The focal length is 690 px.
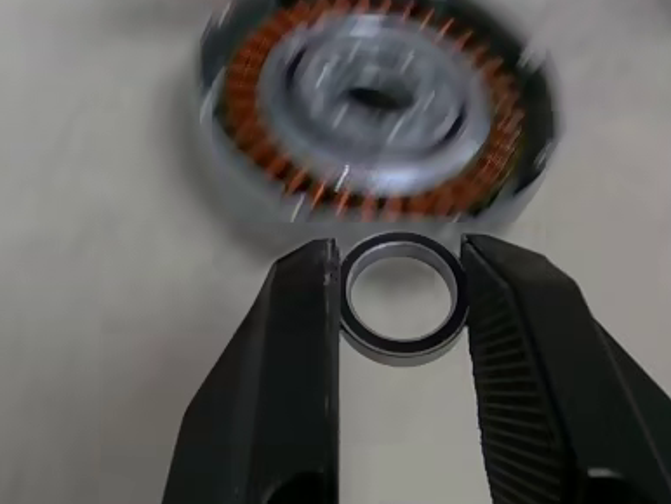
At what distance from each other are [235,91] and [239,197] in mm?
26

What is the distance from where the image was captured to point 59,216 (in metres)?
0.147

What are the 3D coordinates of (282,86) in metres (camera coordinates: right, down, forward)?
(-0.012, -0.039, 0.158)

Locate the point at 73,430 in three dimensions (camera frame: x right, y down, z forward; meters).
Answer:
(-0.047, 0.032, 0.125)

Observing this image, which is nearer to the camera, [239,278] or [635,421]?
[635,421]

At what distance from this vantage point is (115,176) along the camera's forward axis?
0.153 metres

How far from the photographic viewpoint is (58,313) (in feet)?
0.445

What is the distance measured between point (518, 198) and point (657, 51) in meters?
0.092

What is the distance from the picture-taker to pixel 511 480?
74 millimetres

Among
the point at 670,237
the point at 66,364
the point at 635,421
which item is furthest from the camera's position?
the point at 670,237

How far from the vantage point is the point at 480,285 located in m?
0.087

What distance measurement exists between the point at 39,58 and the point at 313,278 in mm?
121

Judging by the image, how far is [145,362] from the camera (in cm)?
13.3

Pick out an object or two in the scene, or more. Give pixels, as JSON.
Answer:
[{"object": "small thin ring", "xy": [402, 298]}]

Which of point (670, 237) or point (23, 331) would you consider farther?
point (670, 237)

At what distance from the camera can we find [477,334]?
0.288 ft

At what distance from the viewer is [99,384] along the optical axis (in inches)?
5.11

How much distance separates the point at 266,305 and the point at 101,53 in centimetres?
11.8
